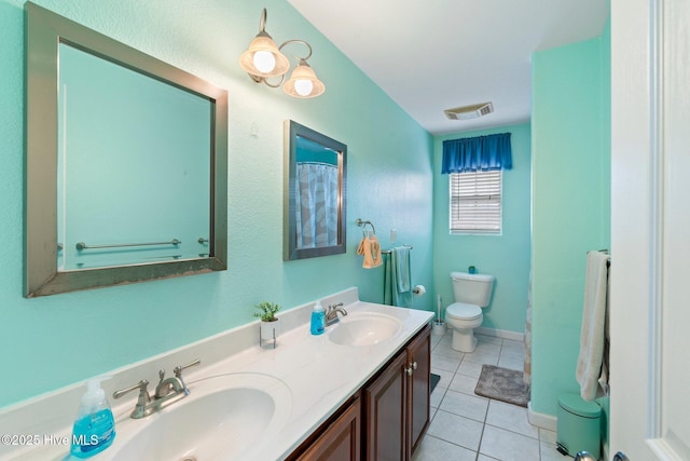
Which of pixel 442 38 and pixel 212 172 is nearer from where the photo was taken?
pixel 212 172

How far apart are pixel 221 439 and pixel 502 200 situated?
3.51 metres

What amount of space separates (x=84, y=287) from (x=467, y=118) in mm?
3217

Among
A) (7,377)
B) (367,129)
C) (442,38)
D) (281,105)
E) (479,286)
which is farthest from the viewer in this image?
(479,286)

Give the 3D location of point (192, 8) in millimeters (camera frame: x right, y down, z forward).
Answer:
(-552, -804, 1065)

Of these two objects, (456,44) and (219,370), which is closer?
(219,370)

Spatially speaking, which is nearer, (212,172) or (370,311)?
(212,172)

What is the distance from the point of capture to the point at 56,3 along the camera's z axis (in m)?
0.78

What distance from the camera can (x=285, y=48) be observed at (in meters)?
1.48

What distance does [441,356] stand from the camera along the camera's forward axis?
9.81ft

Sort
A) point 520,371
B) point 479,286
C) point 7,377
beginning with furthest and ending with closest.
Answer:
point 479,286, point 520,371, point 7,377

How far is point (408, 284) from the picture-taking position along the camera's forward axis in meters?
2.60

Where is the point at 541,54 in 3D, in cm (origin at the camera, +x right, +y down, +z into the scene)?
(130, -116, 194)

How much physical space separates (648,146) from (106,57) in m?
1.29

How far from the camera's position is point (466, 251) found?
11.8 ft

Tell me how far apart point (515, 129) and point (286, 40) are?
2.88m

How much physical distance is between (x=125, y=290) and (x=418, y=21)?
186 centimetres

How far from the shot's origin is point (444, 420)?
204 centimetres

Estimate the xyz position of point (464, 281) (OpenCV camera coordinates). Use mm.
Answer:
(1375, 585, 3396)

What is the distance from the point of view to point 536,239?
2.00 metres

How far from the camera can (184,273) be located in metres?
1.03

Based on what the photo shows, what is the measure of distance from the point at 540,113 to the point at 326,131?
1.45 m

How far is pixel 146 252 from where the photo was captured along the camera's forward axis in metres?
0.95
